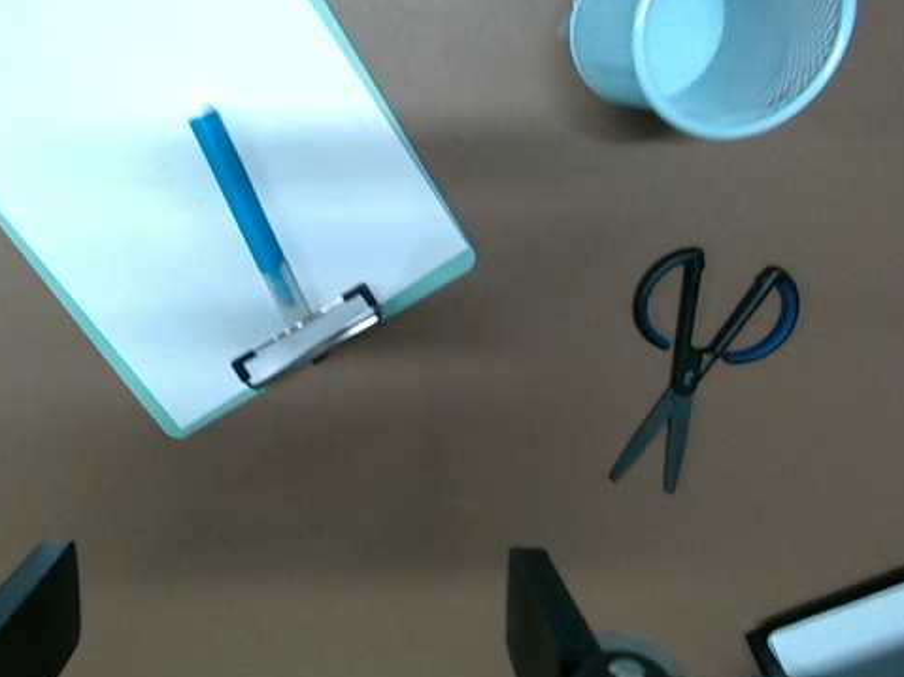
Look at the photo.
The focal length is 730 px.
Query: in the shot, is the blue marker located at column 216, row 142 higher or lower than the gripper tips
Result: Higher
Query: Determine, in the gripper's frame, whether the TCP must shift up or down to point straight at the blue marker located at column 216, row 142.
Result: Up
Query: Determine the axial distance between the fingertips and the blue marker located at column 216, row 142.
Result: Approx. 24.1 cm
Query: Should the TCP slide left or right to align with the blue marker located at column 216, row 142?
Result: Left
